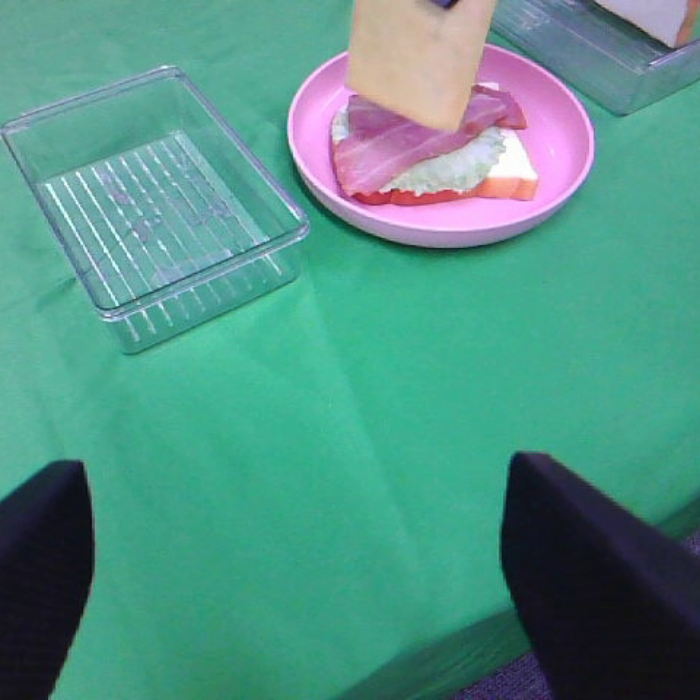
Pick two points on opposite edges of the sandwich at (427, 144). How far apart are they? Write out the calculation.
Real size: about 13.1 cm
Edges: (331, 150), (519, 140)
Size in pixels = sqrt((519 - 331)^2 + (150 - 140)^2) = 188 px
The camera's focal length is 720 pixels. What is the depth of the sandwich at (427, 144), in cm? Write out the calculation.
Distance = focal length * real size / size in pixels = 720 * 13.1 / 188 = 50.2 cm
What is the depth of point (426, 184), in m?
0.478
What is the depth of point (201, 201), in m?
0.503
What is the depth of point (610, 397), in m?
0.405
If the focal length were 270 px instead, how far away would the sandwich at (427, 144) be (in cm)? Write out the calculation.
Distance = focal length * real size / size in pixels = 270 * 13.1 / 188 = 18.8 cm
